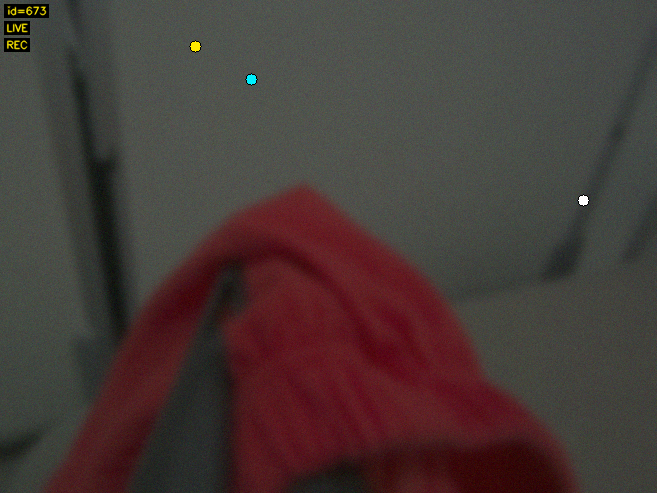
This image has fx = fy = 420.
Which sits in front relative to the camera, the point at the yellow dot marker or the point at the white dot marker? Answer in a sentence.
In the comparison between the point at the yellow dot marker and the point at the white dot marker, the closer to the camera is the point at the yellow dot marker.
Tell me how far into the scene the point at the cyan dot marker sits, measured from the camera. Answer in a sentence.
The distance between the camera and the point at the cyan dot marker comes out to 48.0 centimeters.
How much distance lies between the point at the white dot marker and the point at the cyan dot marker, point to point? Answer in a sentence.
As the crow flies, the point at the white dot marker to the point at the cyan dot marker is 80.1 centimeters.
